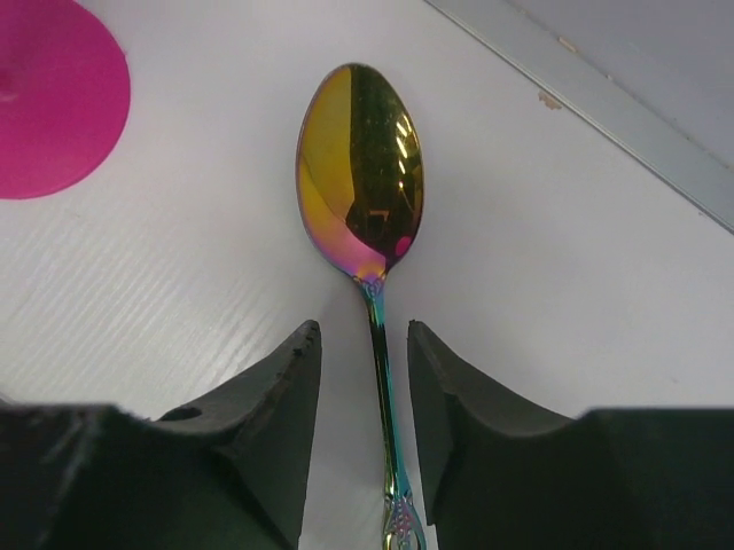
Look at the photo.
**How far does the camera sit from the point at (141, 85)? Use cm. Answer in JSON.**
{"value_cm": 15.5}

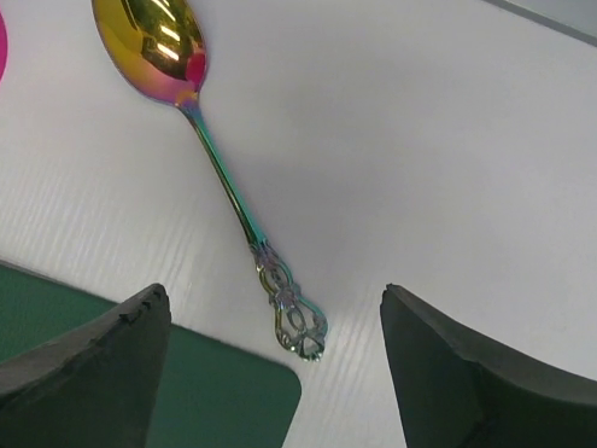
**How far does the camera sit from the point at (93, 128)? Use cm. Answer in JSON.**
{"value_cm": 22.5}

